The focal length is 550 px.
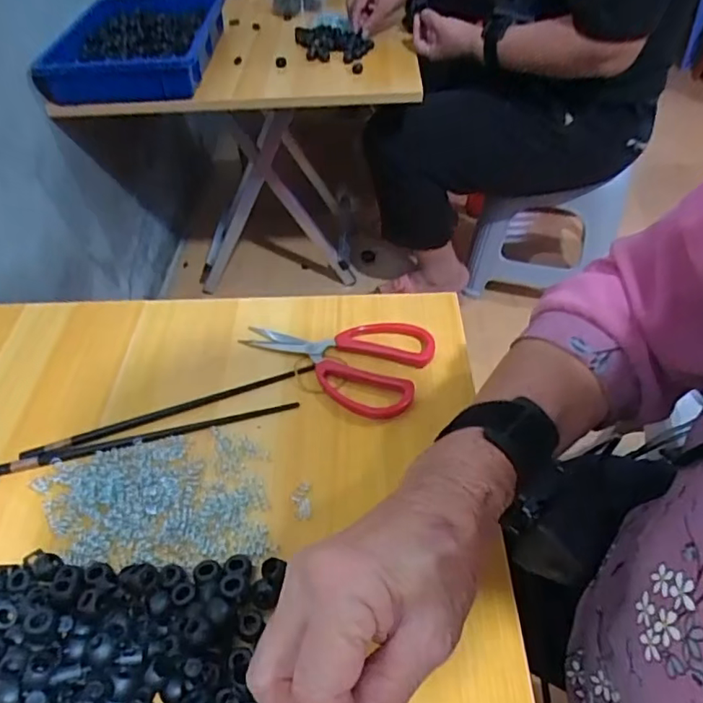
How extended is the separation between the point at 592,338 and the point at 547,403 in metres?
0.05

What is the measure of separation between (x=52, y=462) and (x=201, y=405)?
0.384ft

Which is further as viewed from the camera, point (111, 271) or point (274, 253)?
point (274, 253)

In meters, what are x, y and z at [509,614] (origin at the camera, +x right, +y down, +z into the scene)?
(0.092, 0.154, 0.312)

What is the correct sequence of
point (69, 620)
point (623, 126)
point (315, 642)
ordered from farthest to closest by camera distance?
point (623, 126) > point (69, 620) > point (315, 642)

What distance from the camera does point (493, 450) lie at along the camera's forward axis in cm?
27.4

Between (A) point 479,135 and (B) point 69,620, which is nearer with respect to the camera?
(B) point 69,620

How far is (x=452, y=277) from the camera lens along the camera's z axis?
1303 mm

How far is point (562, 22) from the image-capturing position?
33.86 inches

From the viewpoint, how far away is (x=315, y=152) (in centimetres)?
142.2

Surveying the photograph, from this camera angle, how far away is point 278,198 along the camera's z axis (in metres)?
1.30

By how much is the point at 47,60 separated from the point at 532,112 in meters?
0.77

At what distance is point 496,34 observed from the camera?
0.94m

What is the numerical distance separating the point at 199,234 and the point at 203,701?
1.83m

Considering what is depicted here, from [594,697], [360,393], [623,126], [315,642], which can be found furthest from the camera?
[623,126]

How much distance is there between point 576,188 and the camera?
3.543ft

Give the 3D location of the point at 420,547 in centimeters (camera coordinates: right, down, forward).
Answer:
(2.9, 8.4, 22.9)

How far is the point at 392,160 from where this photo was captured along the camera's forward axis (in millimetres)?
1068

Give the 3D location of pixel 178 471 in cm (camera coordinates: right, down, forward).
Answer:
(-12.6, 8.9, 39.0)

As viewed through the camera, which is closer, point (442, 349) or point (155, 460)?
point (155, 460)

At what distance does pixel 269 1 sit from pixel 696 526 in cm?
127.4

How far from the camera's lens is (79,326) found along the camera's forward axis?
51.8 centimetres
